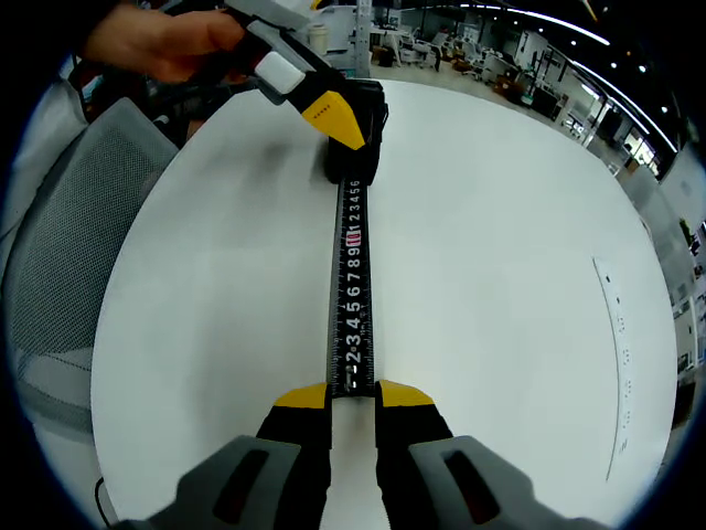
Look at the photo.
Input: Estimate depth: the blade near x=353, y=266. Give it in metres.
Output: 0.146 metres
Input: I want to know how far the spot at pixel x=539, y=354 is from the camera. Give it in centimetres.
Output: 13.5 centimetres
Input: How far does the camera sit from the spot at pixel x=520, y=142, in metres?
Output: 0.289 metres
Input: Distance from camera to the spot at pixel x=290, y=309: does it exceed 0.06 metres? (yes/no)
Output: yes
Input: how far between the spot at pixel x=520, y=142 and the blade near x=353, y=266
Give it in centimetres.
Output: 39.1 centimetres
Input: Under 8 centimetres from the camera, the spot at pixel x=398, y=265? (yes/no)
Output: no
